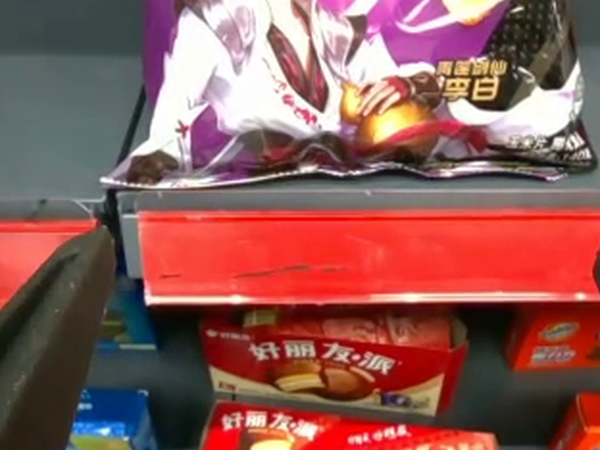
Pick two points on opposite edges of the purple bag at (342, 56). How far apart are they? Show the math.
True size: about 15.6 cm
Edge pixels: (145, 56), (575, 56)
Size in the image = 575 - 145 = 430 px
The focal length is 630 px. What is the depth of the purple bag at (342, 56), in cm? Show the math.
Depth = focal length * true size / size in the image = 630 * 15.6 / 430 = 22.9 cm
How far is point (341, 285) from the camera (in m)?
0.254
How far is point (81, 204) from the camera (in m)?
0.246
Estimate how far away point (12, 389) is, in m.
0.080
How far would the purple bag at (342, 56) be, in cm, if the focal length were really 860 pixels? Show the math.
Depth = focal length * true size / size in the image = 860 * 15.6 / 430 = 31.2 cm
